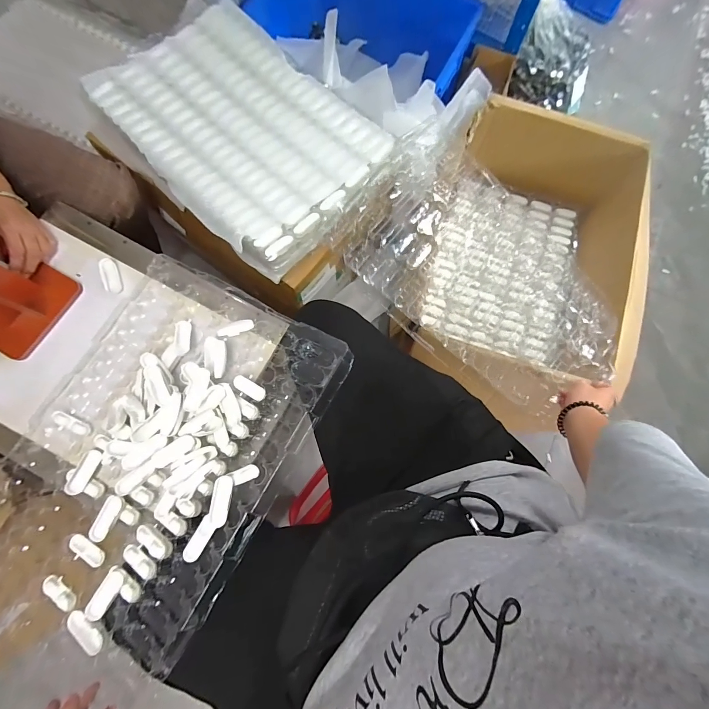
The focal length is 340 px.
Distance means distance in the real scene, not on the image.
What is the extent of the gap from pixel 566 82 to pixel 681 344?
971 mm

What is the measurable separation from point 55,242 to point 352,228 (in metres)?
0.54

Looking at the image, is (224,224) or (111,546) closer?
(111,546)

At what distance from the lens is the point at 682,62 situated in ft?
4.42

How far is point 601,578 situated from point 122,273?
2.448 feet

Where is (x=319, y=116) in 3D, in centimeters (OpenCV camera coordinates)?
(-7.4, -51.8, 74.7)

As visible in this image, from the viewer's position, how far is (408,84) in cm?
116.6

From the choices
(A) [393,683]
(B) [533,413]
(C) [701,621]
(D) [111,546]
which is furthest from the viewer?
(B) [533,413]

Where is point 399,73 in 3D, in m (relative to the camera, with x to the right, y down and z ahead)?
(0.155, -0.946, 1.150)

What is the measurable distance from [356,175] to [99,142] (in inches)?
23.78

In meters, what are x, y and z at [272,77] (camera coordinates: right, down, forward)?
(-0.182, -0.618, 0.772)

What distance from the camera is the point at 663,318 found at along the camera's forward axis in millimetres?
1152

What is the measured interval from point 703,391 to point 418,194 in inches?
47.39

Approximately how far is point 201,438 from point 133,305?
28.1cm

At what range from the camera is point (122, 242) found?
0.64m

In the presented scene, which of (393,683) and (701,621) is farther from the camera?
(393,683)

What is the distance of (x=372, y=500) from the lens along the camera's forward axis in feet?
1.28

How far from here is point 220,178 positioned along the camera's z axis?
70.9 centimetres

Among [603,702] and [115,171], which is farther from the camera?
[115,171]

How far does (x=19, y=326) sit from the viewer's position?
58.9 cm

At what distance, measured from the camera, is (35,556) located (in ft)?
1.64

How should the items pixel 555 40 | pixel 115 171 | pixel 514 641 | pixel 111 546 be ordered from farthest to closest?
1. pixel 555 40
2. pixel 115 171
3. pixel 111 546
4. pixel 514 641

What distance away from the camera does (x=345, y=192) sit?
0.70 m
